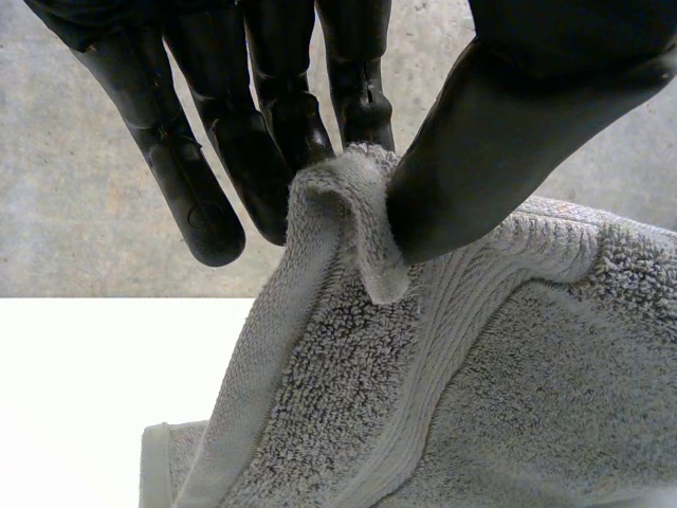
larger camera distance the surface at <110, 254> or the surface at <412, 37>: surface at <412, 37>
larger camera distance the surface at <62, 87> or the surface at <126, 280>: surface at <126, 280>
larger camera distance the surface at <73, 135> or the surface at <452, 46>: surface at <452, 46>
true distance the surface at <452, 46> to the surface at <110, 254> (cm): 73
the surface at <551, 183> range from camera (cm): 98
